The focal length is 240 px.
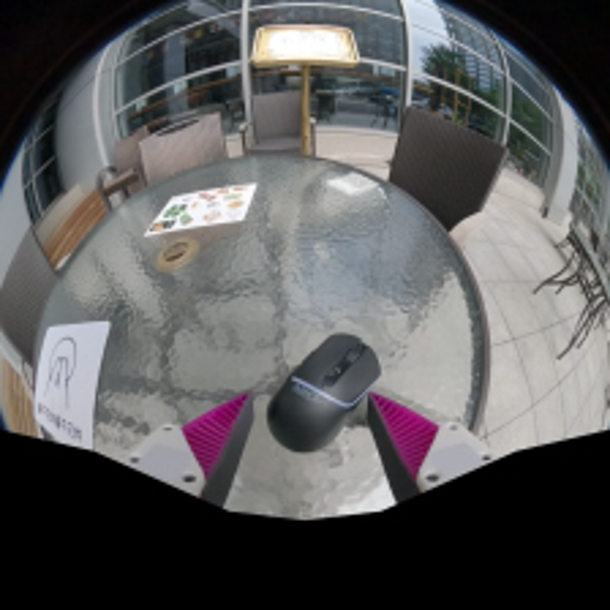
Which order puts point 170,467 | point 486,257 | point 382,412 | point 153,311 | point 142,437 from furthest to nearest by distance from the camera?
point 486,257
point 153,311
point 142,437
point 382,412
point 170,467

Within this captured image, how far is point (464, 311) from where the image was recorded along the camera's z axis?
0.850 ft

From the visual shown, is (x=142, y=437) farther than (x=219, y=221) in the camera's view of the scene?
No

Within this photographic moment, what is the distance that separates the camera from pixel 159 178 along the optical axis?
0.975 m

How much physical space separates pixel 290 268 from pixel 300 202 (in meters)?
0.170

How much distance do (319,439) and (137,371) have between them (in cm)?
21.4

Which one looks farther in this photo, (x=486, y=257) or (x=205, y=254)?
(x=486, y=257)

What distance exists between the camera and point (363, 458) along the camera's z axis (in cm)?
17.2

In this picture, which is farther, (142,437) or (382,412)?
(142,437)

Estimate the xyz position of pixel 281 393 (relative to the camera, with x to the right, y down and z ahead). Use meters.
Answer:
(-0.019, 0.072, 0.184)

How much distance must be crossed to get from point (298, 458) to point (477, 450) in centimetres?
15.4

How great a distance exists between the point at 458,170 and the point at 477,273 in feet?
3.193

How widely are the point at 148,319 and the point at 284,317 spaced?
18.0 cm

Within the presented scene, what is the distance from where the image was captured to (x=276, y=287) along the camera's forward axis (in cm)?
28.6

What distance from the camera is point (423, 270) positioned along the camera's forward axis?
30.2cm

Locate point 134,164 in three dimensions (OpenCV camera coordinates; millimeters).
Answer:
(-1998, -1631, 1831)

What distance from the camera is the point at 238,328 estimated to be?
25.3 centimetres

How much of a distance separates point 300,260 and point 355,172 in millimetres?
334

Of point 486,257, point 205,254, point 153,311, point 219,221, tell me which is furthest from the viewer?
point 486,257

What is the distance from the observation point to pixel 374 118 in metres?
2.463

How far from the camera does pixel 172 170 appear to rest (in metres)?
0.992

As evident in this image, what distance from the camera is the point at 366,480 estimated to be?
15.9 cm

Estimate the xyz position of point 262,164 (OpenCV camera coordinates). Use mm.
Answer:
(-111, -362, 535)
